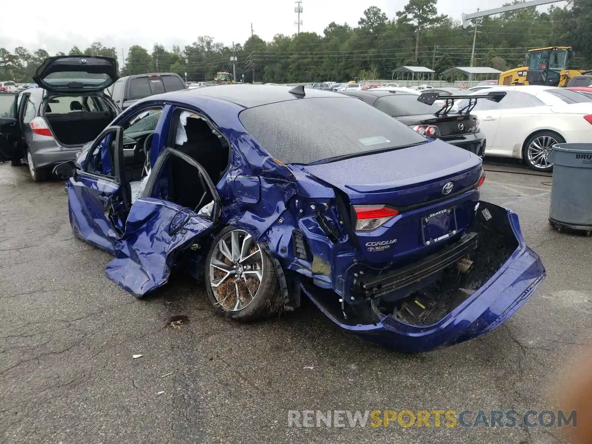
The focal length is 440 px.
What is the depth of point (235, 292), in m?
3.385
